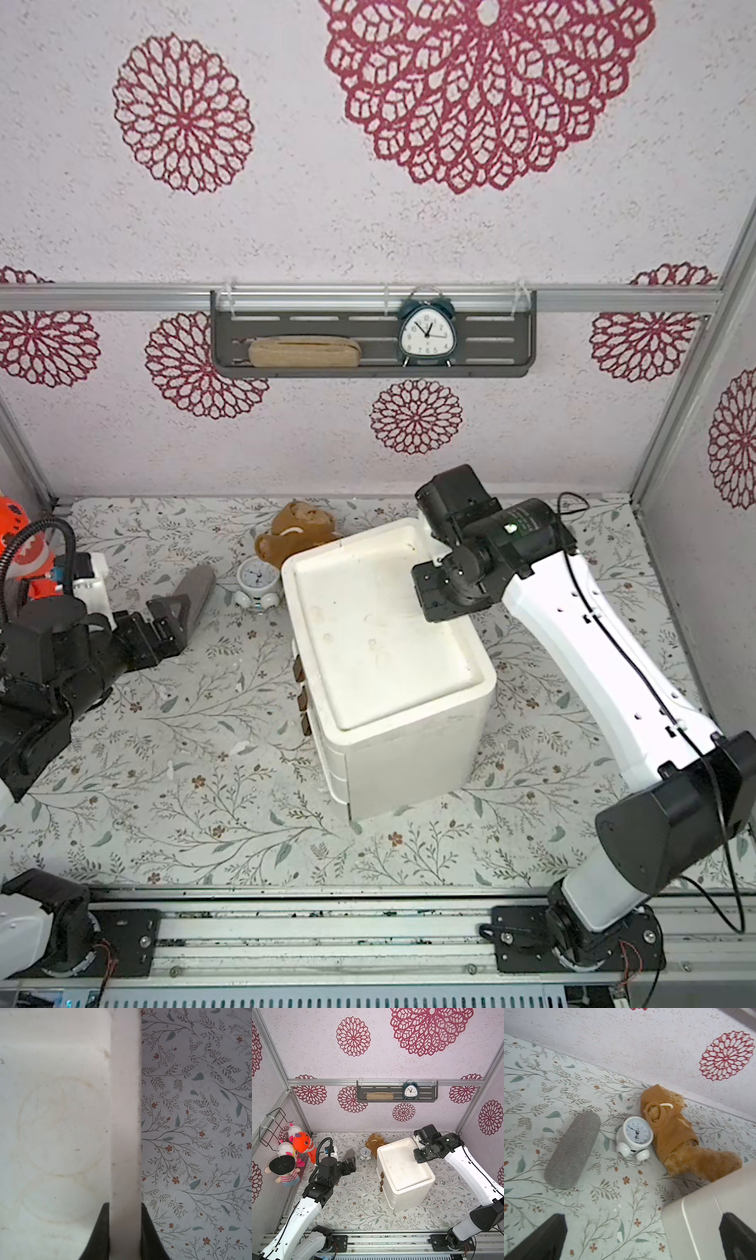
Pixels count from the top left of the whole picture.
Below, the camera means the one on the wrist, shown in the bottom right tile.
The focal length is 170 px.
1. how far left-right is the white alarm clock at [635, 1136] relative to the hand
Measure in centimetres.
Something like 2.5 cm to the left.
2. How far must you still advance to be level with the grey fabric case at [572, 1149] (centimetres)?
That'd be 19.6 cm.
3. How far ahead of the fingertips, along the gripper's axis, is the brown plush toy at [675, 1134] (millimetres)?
Close to 277 mm.
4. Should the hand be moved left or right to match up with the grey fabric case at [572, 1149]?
From what I can see, left.
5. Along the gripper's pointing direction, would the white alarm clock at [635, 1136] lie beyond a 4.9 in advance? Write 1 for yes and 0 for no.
1
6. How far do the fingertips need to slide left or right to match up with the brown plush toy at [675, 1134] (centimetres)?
Estimate: 6.6 cm to the right.
